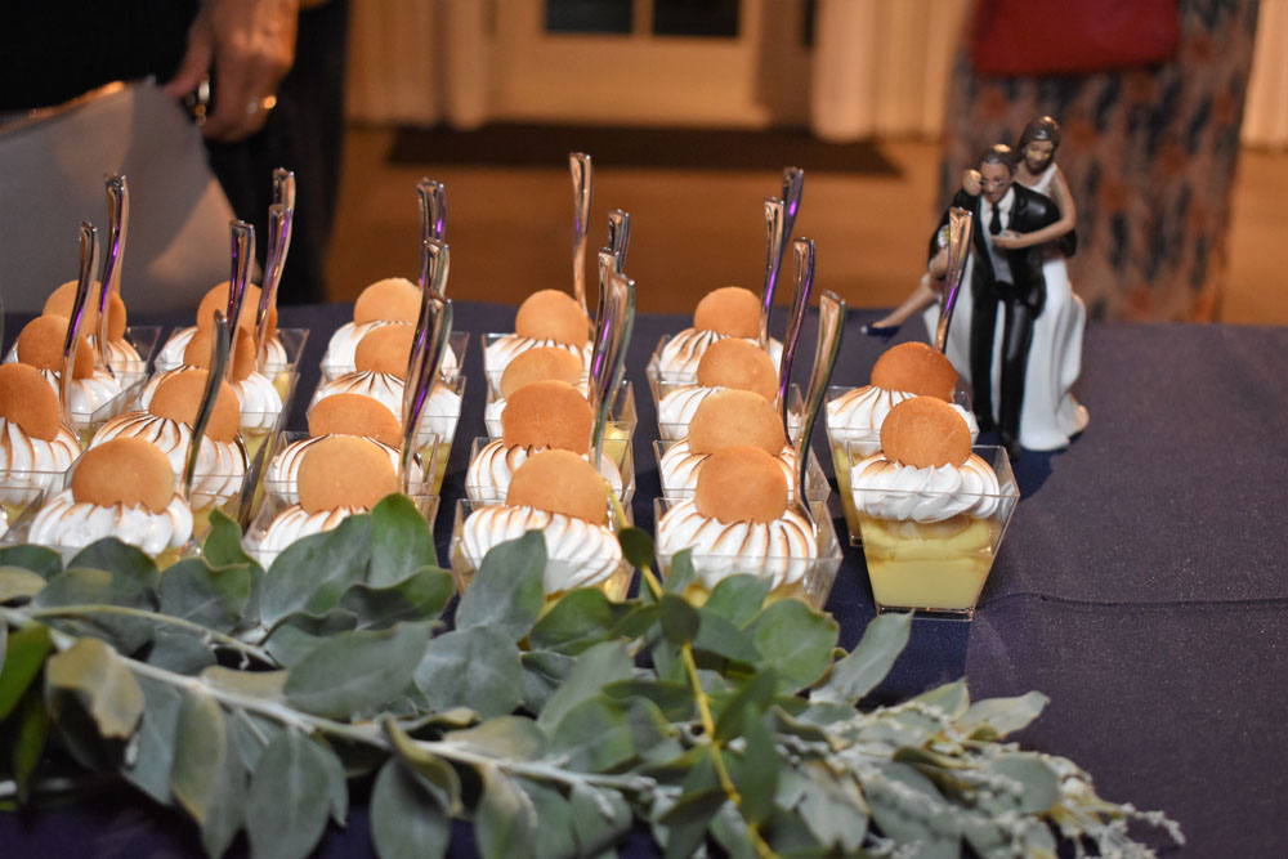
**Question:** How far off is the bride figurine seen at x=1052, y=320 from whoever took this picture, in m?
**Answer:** Depth: 0.909 metres.

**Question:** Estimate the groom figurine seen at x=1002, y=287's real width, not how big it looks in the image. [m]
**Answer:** Close to 0.055 metres.

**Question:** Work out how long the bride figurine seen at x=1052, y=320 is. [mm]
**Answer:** Around 151 millimetres, longest side.

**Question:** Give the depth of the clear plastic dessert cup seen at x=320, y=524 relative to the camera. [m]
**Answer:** About 0.724 metres from the camera.

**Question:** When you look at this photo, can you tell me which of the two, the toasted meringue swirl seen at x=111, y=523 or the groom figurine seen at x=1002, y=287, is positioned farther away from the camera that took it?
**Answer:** The groom figurine is the more distant one.

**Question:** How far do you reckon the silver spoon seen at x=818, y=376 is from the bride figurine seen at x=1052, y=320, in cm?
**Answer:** Close to 19.0 centimetres.

